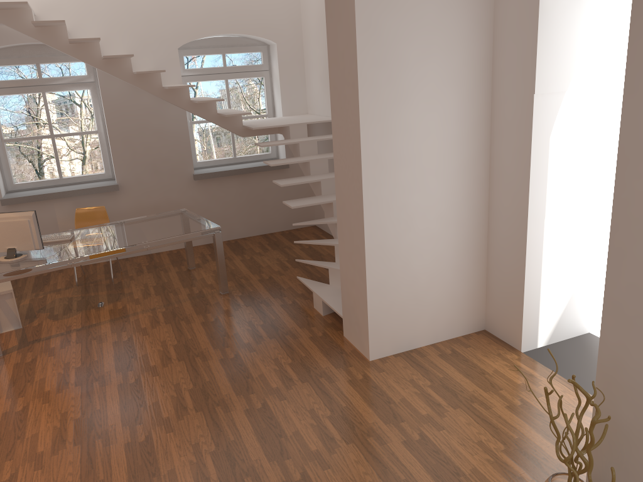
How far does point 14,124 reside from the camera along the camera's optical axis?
8336 millimetres

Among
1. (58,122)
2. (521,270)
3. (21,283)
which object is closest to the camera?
(521,270)

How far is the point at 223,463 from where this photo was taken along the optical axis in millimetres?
3388

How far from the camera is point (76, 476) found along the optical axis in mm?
3358

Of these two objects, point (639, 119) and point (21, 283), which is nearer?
point (639, 119)

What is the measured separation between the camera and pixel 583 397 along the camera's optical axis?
380 cm

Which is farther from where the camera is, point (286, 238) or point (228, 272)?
point (286, 238)

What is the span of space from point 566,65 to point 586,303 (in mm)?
1933

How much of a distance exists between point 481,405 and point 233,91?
7217 mm

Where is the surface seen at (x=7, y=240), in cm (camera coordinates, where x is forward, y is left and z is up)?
(514, 289, 0)

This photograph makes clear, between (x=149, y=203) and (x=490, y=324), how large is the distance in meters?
4.67

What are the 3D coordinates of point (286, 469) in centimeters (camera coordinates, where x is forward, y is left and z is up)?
(330, 21, -136)

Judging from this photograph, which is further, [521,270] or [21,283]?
[21,283]

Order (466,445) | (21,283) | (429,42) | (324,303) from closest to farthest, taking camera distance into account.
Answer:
(466,445)
(429,42)
(324,303)
(21,283)

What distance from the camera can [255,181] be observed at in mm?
7812

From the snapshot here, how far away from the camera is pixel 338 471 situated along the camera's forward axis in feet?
10.7

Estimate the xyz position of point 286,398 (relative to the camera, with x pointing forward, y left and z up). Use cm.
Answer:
(402, 26, -113)

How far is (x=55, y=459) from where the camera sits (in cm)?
353

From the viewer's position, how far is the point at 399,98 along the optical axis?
395 cm

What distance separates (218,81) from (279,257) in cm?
386

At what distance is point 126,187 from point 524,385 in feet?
17.6

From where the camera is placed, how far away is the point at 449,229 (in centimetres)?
441

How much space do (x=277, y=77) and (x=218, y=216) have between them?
2.08 meters
